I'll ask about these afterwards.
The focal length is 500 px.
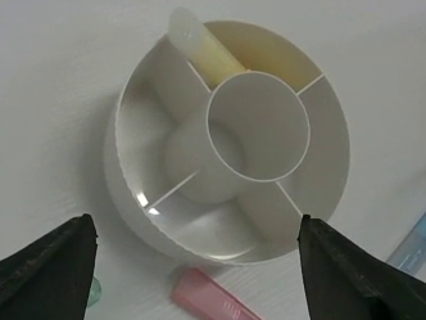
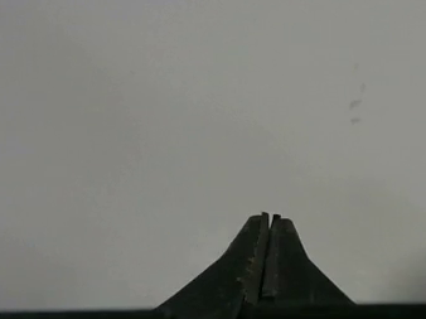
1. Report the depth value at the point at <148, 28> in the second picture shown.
~42.3 centimetres
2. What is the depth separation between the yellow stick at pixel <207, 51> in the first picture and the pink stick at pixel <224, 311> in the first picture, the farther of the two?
~5.9 centimetres
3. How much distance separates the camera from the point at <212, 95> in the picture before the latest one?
~26.7 centimetres
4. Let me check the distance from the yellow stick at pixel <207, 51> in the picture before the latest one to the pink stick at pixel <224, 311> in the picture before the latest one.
~18.0 centimetres
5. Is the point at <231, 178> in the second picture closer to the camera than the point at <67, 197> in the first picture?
no
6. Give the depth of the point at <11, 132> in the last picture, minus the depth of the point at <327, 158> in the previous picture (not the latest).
5.6 centimetres
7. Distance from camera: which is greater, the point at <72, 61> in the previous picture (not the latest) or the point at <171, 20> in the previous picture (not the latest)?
the point at <72, 61> in the previous picture (not the latest)
